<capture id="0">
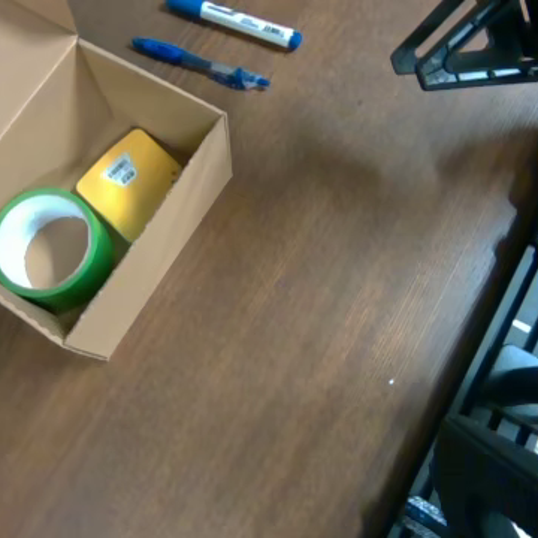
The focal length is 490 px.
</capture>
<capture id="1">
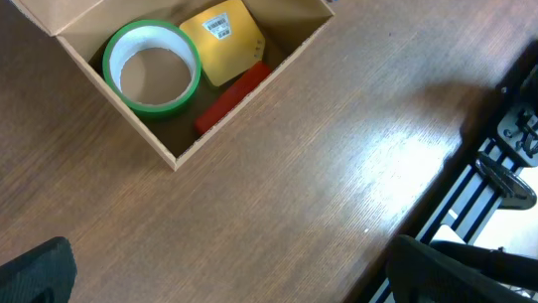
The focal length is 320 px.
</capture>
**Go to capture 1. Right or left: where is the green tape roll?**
left

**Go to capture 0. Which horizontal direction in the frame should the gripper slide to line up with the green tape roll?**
left

